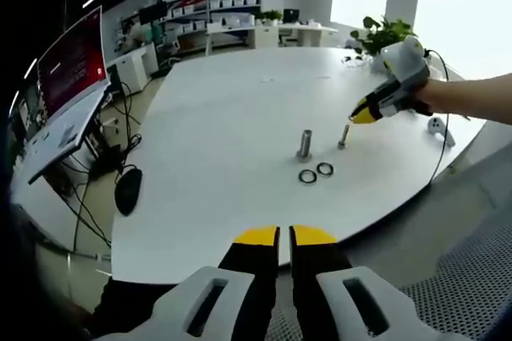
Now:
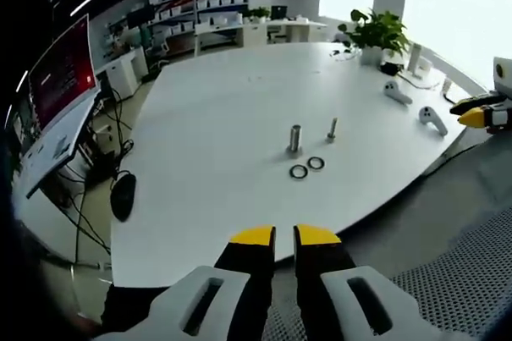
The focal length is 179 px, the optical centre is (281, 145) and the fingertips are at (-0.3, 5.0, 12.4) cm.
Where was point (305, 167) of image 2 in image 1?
[314, 172]
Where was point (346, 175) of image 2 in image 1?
[355, 182]
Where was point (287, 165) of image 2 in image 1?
[296, 169]
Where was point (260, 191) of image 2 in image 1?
[267, 194]
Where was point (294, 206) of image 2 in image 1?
[302, 209]
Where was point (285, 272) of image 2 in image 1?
[289, 274]
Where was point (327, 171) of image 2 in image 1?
[336, 177]
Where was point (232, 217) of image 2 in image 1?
[238, 217]
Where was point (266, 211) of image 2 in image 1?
[272, 212]
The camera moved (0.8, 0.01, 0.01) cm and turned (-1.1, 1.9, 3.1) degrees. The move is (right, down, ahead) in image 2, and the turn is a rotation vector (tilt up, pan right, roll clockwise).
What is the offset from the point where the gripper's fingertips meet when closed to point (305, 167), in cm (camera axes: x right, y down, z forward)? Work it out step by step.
Same point in image 1: (314, 172)
Lens distortion: small
Without the rotation = (314, 172) rotated by (1.1, -1.9, -3.1) degrees = (309, 167)
Parallax in x = 309 - 305 = 4 px, too small to triangulate
Depth ≈ 34.2 cm
Right of the camera = (x - centre x) · depth / focal length = (305 - 281) · 34.2 / 179 = 4.6 cm
Down from the camera = (y - centre y) · depth / focal length = (167 - 145) · 34.2 / 179 = 4.2 cm
From the fingertips = (right, down, depth) - fingertips = (4.6, 4.2, 34.2) - (-0.3, 5.0, 12.4) = (4.9, -0.8, 21.8) cm
Between the fingers? no
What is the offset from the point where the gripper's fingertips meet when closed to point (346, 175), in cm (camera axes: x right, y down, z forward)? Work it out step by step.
Same point in image 1: (355, 182)
Lens distortion: small
Without the rotation = (355, 182) rotated by (1.1, -1.9, -3.1) degrees = (350, 174)
Parallax in x = 350 - 346 = 4 px, too small to triangulate
Depth ≈ 33.0 cm
Right of the camera ≈ 12.7 cm
Down from the camera ≈ 5.9 cm
From the fingertips = (right, down, depth) - fingertips = (12.7, 5.9, 33.0) - (-0.3, 5.0, 12.4) = (13.0, 0.9, 20.6) cm
Between the fingers? no
